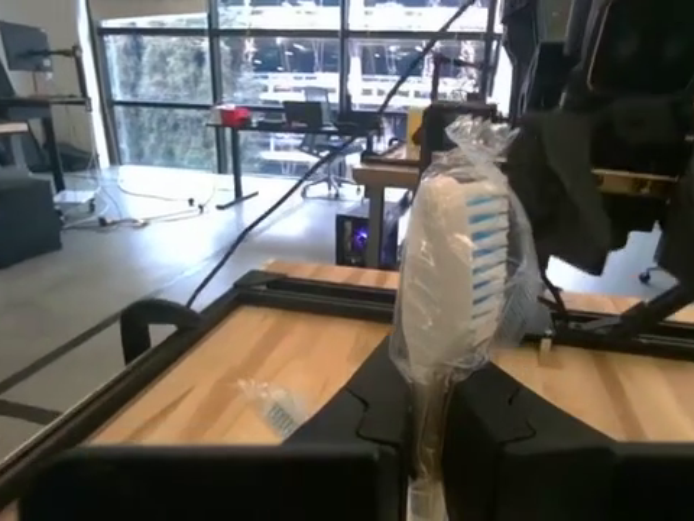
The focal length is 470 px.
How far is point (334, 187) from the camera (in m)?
4.537
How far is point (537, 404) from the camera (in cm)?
6.9
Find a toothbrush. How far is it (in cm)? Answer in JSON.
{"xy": [453, 275], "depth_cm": 8.0}
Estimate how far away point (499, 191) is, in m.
0.085
